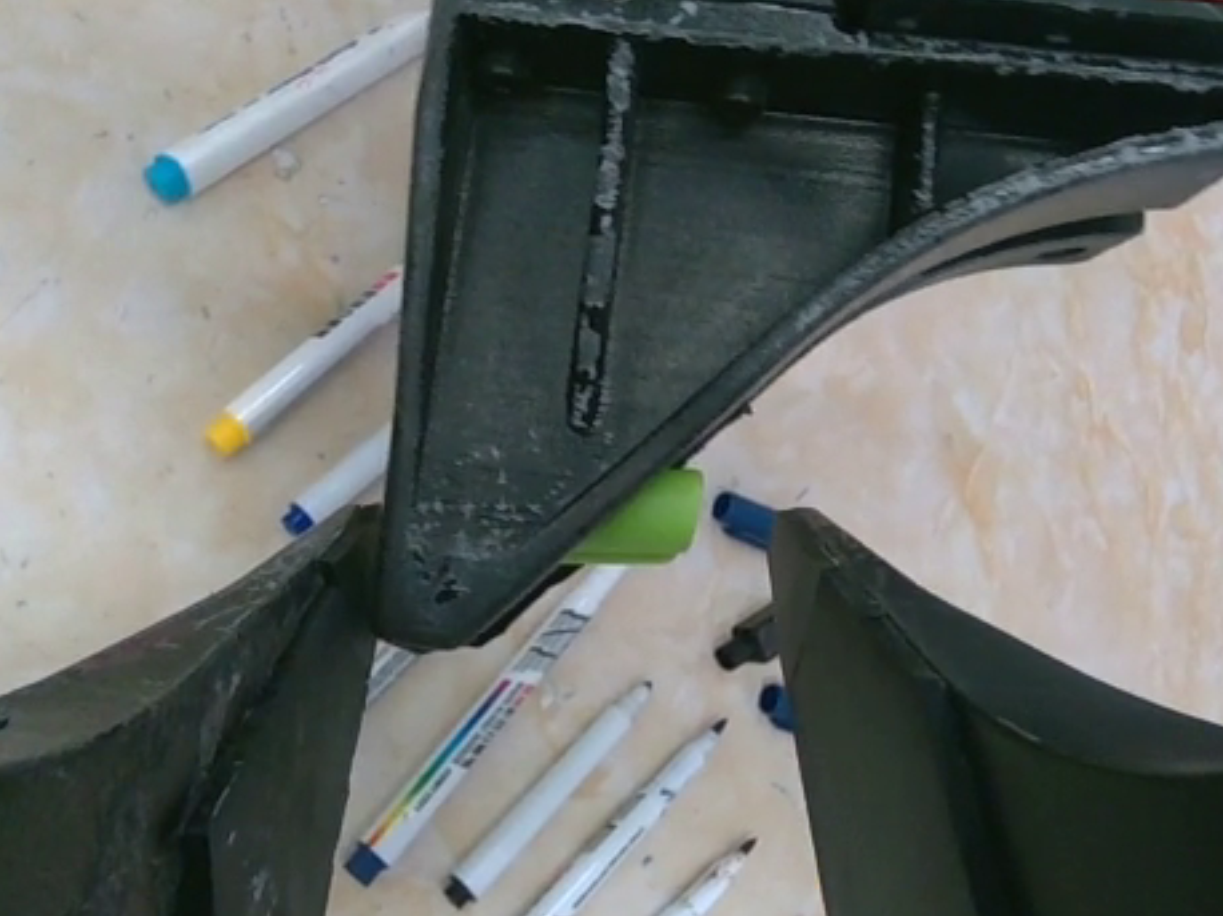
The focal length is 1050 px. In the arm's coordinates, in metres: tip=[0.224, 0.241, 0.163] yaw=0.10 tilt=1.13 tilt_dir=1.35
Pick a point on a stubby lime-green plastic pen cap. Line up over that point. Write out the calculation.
Stubby lime-green plastic pen cap: pixel (655, 524)
Where the gripper would land: (579, 527)
Error right in the picture ≈ 0.004 m
Error up in the picture ≈ 0.001 m
Picture right, in the arm's axes = (cos(yaw), sin(yaw)) = (cos(0.10), sin(0.10)) = (0.995, 0.100)
Picture up, in the arm's axes = (-sin(yaw), cos(yaw)) = (-0.100, 0.995)
Move = error right × picture right + error up × picture up = 0.004 × (0.995, 0.100) + 0.001 × (-0.100, 0.995) = (0.004, 0.001) m
New position = tip + move = (0.224, 0.241) + (0.004, 0.001) = (0.228, 0.242) m
Distance to move = √(0.004² + 0.001²) = 0.004 m
Already lined up (within 0.02 m)? 0.004 < 0.02, so yes
